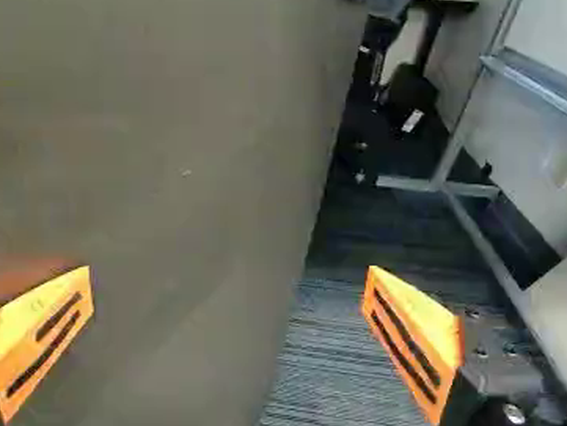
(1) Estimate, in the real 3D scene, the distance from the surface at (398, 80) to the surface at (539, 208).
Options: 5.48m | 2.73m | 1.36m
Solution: 1.36m
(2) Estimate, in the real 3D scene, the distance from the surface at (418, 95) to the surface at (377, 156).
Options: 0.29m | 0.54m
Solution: 0.54m
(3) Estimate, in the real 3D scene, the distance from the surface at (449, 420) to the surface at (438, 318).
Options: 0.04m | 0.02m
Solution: 0.04m
